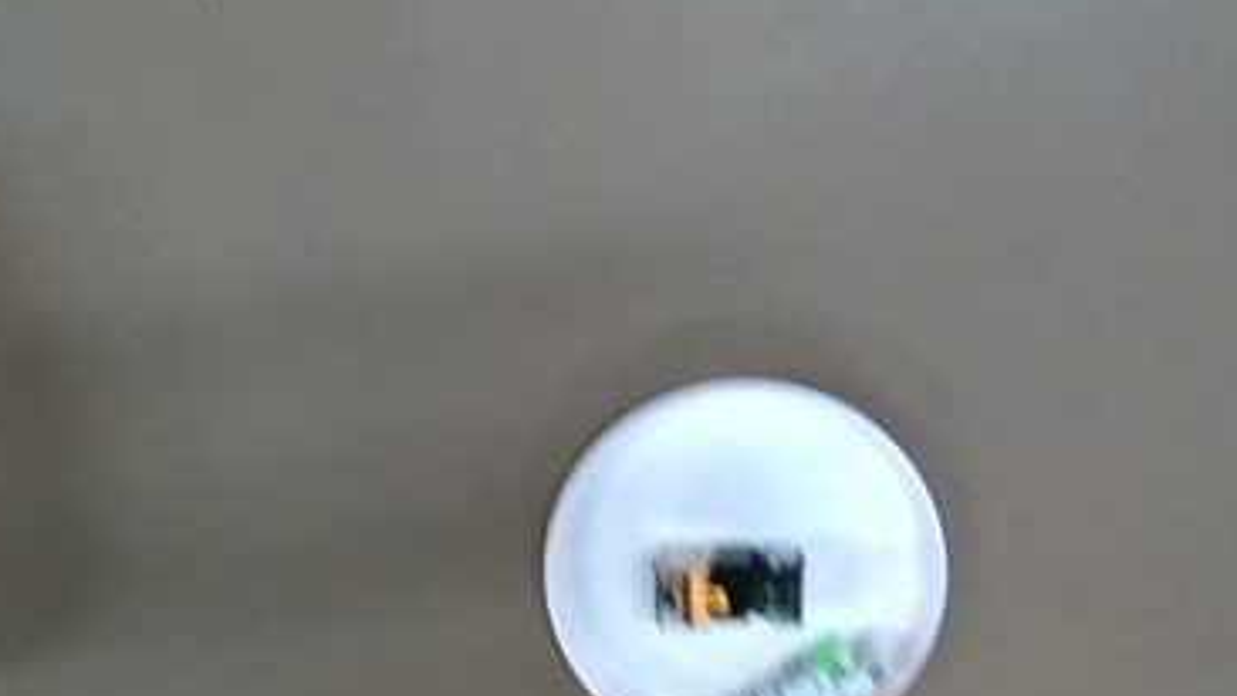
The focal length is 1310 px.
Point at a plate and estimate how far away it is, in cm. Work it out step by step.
Location: (731, 467)
Edges: (545, 572), (944, 572)
Size in pixels = 944 - 545 = 399 px
Real size ~ 18.4 cm
Distance from the camera = focal length * real size / size in pixels = 1310 * 18.4 / 399 = 60.4 cm
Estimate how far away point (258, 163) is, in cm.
56.7
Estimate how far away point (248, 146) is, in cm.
56.5
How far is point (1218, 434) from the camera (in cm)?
61.3
